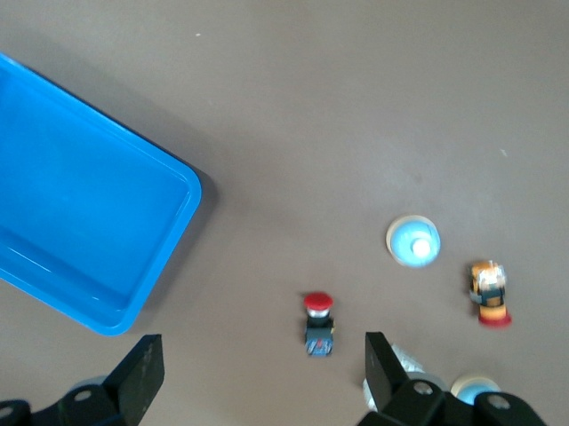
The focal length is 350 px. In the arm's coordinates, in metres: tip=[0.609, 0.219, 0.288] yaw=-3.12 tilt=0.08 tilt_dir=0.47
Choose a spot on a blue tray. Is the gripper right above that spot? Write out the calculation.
Blue tray: at (98, 204)
Where the gripper would land: (292, 225)
Gap right in the image ≈ -0.261 m
Gap up in the image ≈ 0.031 m
Image right, in the arm's axes = (cos(yaw), sin(yaw)) = (cos(-3.12), sin(-3.12)) = (-1.000, -0.022)
Image up, in the arm's axes = (-sin(yaw), cos(yaw)) = (0.022, -1.000)
Move = gap right · image right + gap up · image up = -0.261 · (-1.000, -0.022) + 0.031 · (0.022, -1.000) = (0.262, -0.025) m
Target = tip + move = (0.609, 0.219) + (0.262, -0.025) = (0.871, 0.194) m
Length of the move = √(0.262² + (-0.025)²) = 0.263 m
Lined up (within 0.02 m)? 0.263 ≥ 0.02, so no
